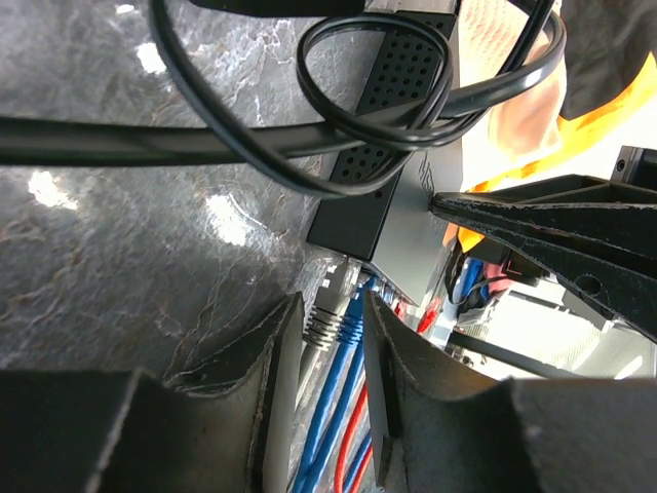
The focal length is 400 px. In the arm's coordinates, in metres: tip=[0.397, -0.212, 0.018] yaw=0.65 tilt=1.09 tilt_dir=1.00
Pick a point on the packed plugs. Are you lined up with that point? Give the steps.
Packed plugs: pixel (325, 313)
Going straight down, the gripper lands at: (329, 298)
Gap right in the picture ≈ -0.006 m
Gap up in the picture ≈ -0.002 m
Picture right, in the arm's axes = (cos(yaw), sin(yaw)) = (cos(0.65), sin(0.65)) = (0.796, 0.605)
Picture up, in the arm's axes = (-sin(yaw), cos(yaw)) = (-0.605, 0.796)
Move = gap right · picture right + gap up · picture up = -0.006 · (0.796, 0.605) + (-0.002) · (-0.605, 0.796) = (-0.004, -0.005) m
Goal = tip + move = (0.397, -0.212) + (-0.004, -0.005) = (0.393, -0.217) m
Length of the move = √((-0.004)² + (-0.005)²) = 0.006 m
Lined up (within 0.02 m)? 0.006 < 0.02, so yes
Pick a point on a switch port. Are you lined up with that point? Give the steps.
Switch port: pixel (351, 252)
Going straight down, the gripper lands at: (329, 298)
Gap right in the picture ≈ 0.006 m
Gap up in the picture ≈ 0.019 m
Picture right, in the arm's axes = (cos(yaw), sin(yaw)) = (cos(0.65), sin(0.65)) = (0.796, 0.605)
Picture up, in the arm's axes = (-sin(yaw), cos(yaw)) = (-0.605, 0.796)
Move = gap right · picture right + gap up · picture up = 0.006 · (0.796, 0.605) + 0.019 · (-0.605, 0.796) = (-0.007, 0.019) m
Goal = tip + move = (0.397, -0.212) + (-0.007, 0.019) = (0.390, -0.193) m
Length of the move = √((-0.007)² + 0.019²) = 0.02025 m
Lined up (within 0.02 m)? 0.02025 ≥ 0.02, so no
